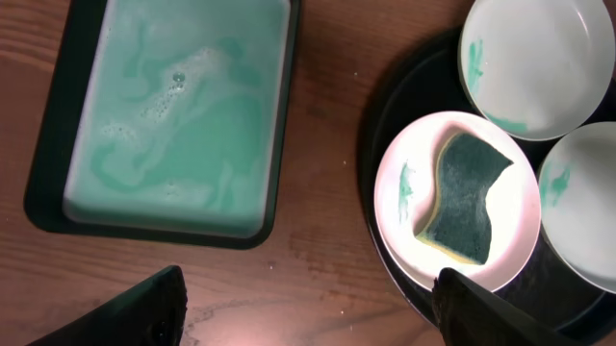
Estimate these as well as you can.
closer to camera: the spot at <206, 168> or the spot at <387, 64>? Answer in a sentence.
When the spot at <206, 168> and the spot at <387, 64> are compared by distance to the camera, the closer is the spot at <206, 168>.
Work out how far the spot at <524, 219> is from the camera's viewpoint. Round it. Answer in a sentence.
The spot at <524, 219> is at a depth of 33 centimetres.
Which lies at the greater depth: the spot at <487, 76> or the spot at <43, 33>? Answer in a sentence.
Between the spot at <487, 76> and the spot at <43, 33>, the greater distance from the camera belongs to the spot at <487, 76>.
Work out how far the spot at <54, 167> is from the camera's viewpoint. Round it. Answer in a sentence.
The spot at <54, 167> appears at a camera distance of 25 centimetres.
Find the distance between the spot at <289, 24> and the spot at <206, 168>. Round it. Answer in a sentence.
Taking depth into account, the spot at <289, 24> and the spot at <206, 168> are 17 centimetres apart.
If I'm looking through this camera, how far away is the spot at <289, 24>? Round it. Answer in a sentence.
In camera coordinates, the spot at <289, 24> has a depth of 32 centimetres.
